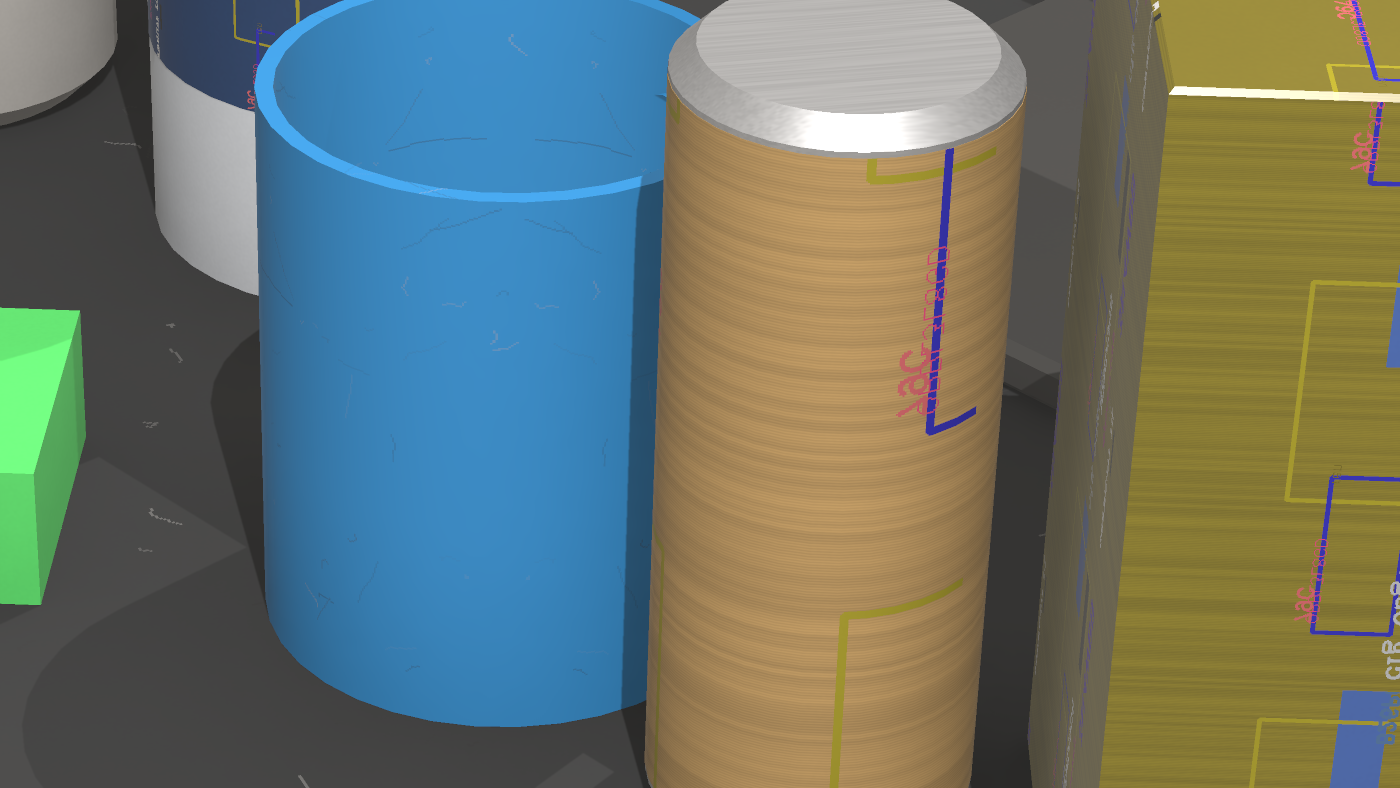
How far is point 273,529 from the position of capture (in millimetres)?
718

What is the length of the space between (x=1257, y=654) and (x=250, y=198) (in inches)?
11.63

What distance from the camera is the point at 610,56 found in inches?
28.63

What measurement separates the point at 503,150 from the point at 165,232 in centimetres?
12.8

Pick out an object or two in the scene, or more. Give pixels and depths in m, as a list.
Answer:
- mug (463, 349): 0.670 m

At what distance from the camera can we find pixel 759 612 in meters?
0.649

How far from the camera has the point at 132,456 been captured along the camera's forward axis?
2.546 ft

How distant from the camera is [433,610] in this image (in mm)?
696

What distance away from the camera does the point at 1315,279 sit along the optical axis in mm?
552

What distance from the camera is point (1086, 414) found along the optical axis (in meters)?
0.629

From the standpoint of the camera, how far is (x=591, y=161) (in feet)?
2.424

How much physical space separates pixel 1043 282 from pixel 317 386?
0.187 m

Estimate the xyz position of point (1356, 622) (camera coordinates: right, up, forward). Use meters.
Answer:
(0.089, -0.031, 0.580)

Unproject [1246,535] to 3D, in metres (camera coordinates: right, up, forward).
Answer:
(0.073, -0.019, 0.572)

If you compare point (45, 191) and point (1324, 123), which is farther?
point (45, 191)

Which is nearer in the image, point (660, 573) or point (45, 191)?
point (660, 573)

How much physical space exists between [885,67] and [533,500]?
0.105 metres

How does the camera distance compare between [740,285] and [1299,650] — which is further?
[740,285]
